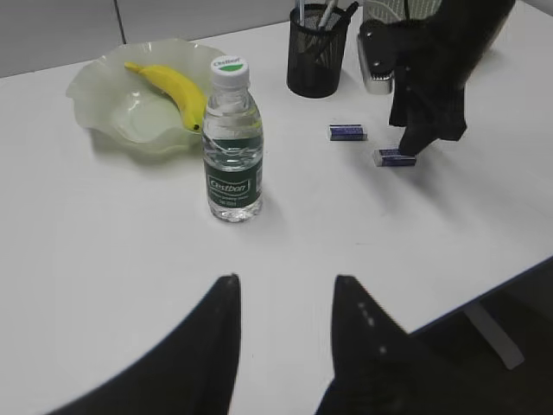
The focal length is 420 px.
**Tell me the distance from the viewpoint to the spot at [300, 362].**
13.9 inches

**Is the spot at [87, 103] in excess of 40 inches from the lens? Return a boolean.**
False

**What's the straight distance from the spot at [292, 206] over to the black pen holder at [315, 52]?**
8.8 inches

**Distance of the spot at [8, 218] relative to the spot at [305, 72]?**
15.7 inches

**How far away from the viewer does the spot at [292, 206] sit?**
18.5 inches

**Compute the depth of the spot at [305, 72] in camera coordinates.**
23.2 inches

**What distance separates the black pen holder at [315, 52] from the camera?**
22.2 inches

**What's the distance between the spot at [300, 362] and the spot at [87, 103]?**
15.1 inches

